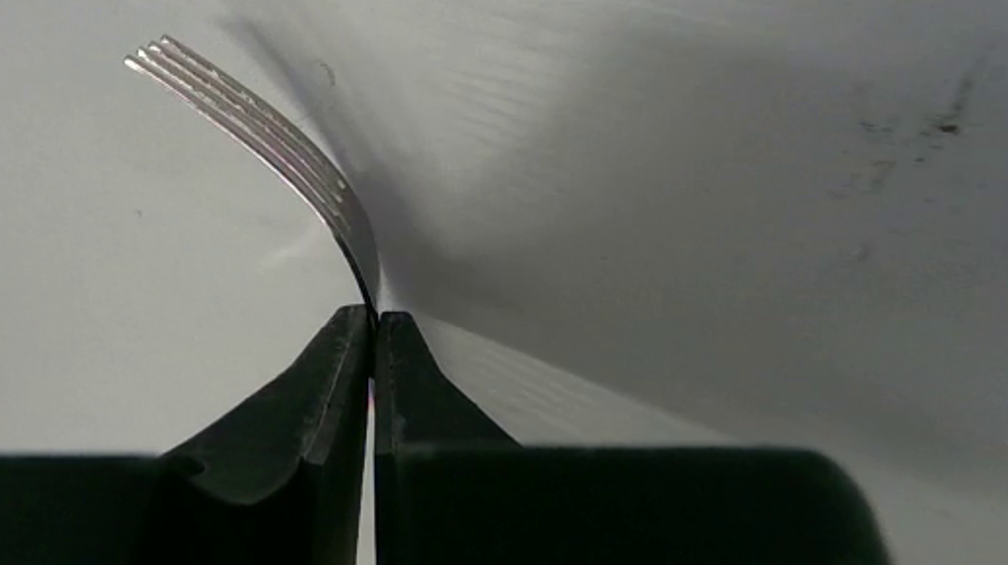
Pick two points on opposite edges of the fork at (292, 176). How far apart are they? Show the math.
Actual size ≈ 6.2 cm
Edges: (158, 40), (378, 264)
Size in pixels = √((378 − 158)² + (264 − 40)²) = 314 px
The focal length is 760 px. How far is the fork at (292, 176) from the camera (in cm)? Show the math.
Distance from the camera = focal length × actual size ÷ size in pixels = 760 × 6.2 ÷ 314 = 15.0 cm
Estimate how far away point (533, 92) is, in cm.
12.4
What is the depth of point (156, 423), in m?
0.228
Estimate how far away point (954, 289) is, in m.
0.108
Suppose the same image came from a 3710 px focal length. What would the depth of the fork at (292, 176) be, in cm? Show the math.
Distance from the camera = focal length × actual size ÷ size in pixels = 3710 × 6.2 ÷ 314 = 73.3 cm
